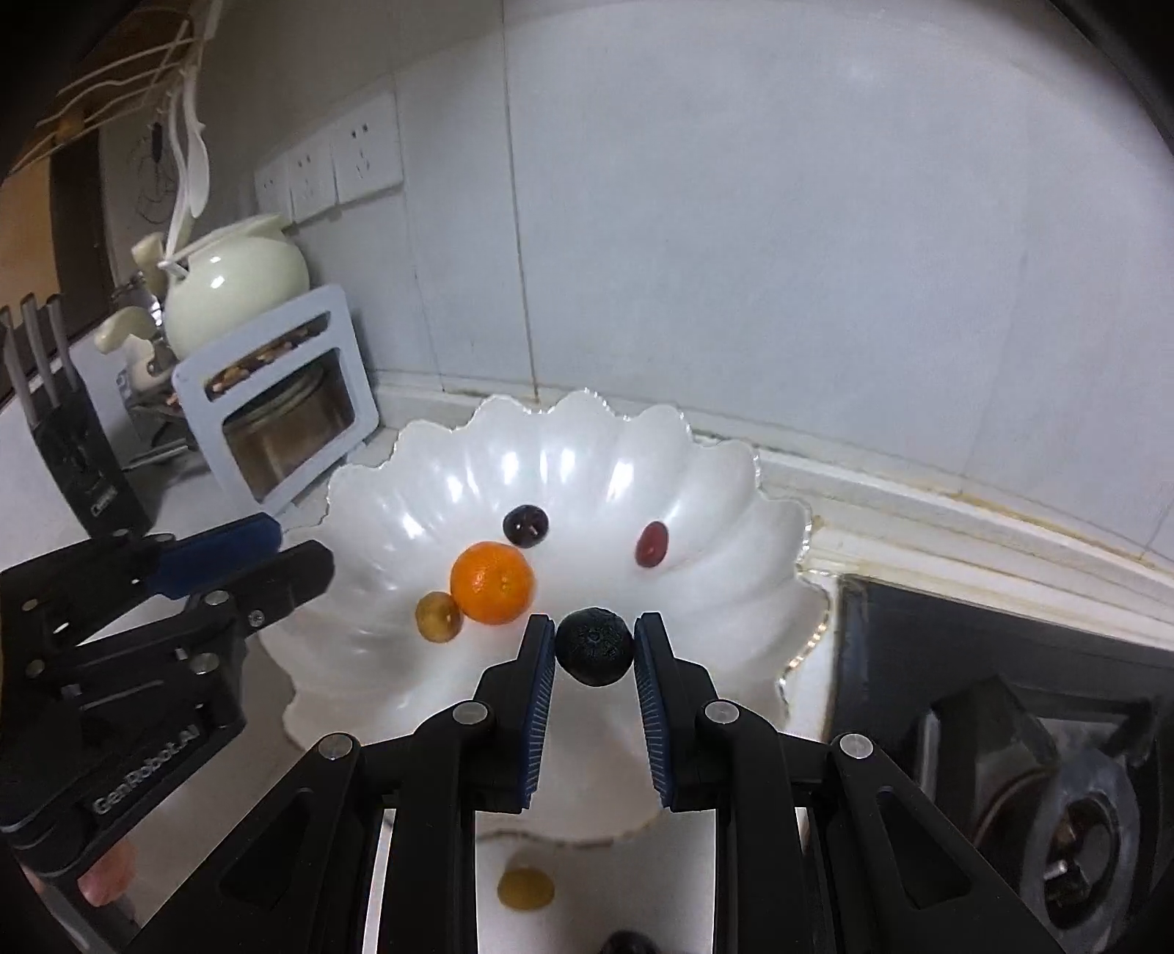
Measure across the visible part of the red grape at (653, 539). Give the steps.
Real size ≈ 3.0 cm
Edges: (647, 568), (657, 521)
Size in the image = √((657 − 647)² + (568 − 521)²) = 48 px
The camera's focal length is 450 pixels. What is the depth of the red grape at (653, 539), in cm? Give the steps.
Distance = focal length × real size ÷ size in the image = 450 × 3.0 ÷ 48 = 28.1 cm
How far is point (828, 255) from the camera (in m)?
0.21
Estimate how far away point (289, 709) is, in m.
0.14
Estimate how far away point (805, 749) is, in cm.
6.4
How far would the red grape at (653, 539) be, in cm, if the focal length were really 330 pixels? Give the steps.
Distance = focal length × real size ÷ size in the image = 330 × 3.0 ÷ 48 = 20.6 cm
